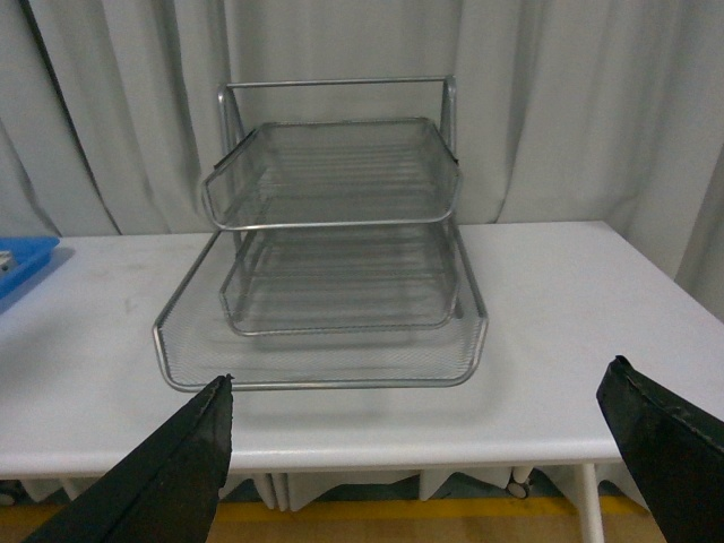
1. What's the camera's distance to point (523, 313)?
56 cm
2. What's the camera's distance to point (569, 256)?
68 cm
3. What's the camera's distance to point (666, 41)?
59 cm
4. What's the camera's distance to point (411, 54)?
63 cm
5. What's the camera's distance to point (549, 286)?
61 cm
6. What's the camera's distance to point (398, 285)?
61 cm
